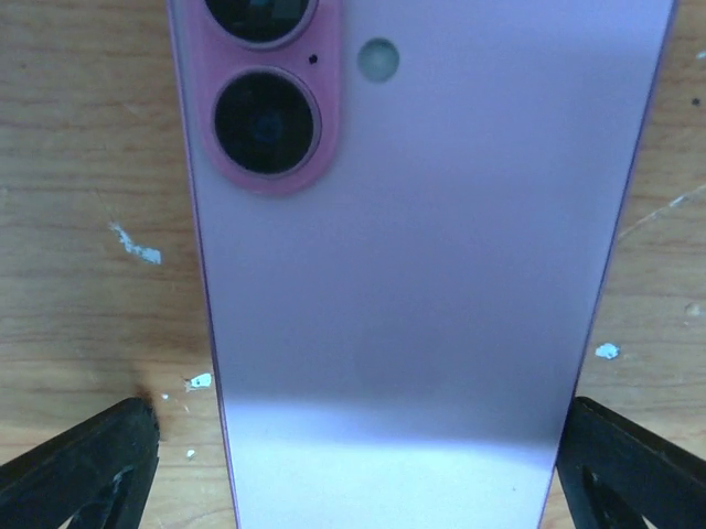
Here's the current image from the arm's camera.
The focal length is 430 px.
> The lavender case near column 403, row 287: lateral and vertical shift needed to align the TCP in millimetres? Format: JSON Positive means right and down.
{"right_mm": 8, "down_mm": -36}
